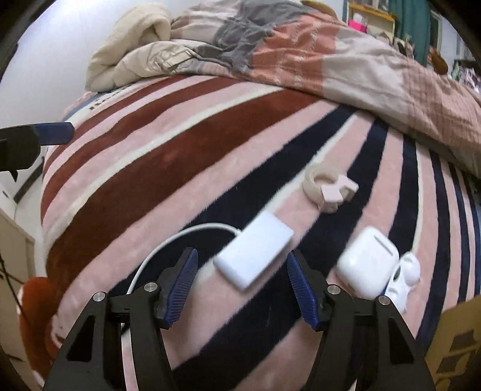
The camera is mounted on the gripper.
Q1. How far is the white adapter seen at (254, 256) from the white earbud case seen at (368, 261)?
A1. 7.4 cm

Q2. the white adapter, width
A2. 2.7 cm

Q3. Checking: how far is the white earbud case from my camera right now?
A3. 9.2 cm

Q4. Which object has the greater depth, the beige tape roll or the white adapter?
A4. the beige tape roll

